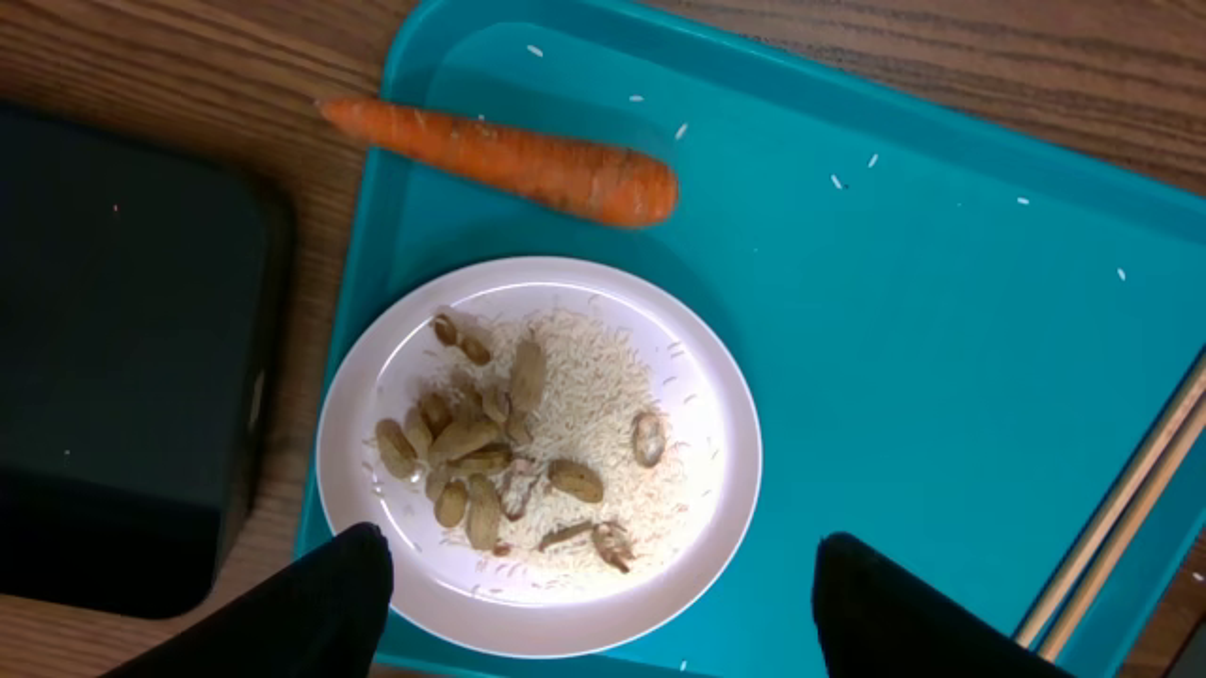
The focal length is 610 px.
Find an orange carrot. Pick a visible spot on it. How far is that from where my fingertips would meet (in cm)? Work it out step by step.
Where the fingertips would meet: pixel (598, 557), depth ~ 9.5 cm
Orange carrot: pixel (600, 181), depth ~ 22.0 cm
Ahead = object depth - fingertip depth = 22.0 - 9.5 = 12.5 cm
Right of the fingertips ~ -0.1 cm
Down from the fingertips ~ -9.1 cm
Distance = sqrt(ahead**2 + right**2 + down**2) = sqrt(12.5**2 + (-0.1)**2 + (-9.1)**2) = 15.5 cm
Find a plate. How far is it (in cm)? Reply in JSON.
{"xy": [547, 613], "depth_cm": 29.1}
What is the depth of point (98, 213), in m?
0.236
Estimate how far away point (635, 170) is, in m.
0.223
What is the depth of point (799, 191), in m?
0.253
